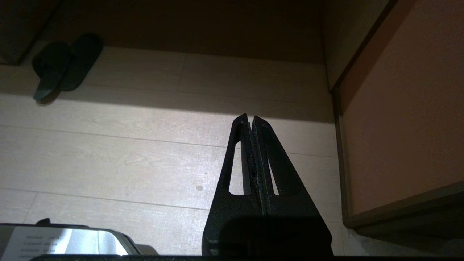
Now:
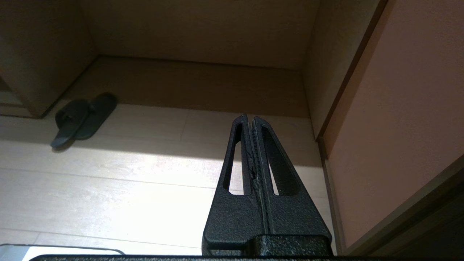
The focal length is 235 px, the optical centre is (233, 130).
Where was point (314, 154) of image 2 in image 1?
[326, 107]
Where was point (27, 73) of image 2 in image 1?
out of view
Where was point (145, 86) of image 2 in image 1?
[133, 24]
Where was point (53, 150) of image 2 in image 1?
[38, 103]
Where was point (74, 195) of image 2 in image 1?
[67, 154]
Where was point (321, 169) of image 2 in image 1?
[333, 125]
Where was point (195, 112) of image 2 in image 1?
[193, 56]
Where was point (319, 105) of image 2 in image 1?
[339, 50]
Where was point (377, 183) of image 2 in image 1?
[403, 155]
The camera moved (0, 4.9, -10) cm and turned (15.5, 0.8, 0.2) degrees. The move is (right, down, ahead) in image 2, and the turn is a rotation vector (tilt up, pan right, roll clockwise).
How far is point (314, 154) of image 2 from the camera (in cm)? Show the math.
In image 1: (326, 107)
Lens distortion: small
With the camera's turn undone = (326, 107) rotated by (-15.5, -0.8, -0.2) degrees = (323, 171)
Disparity in y = 171 - 154 = 17 px
Pixels from centre = 171 - 130 = 41 px
Depth = (focal length × move down - pixels from centre × move ahead) / disparity = (235 × 4.9 - 41 × (-10)) / 17 = (1151.5 - (-410)) / 17 = 1561.5 / 17 = 91.9 cm
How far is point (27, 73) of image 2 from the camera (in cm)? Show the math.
In image 1: out of view, so can't triangulate
Depth ≈ 91.3 cm
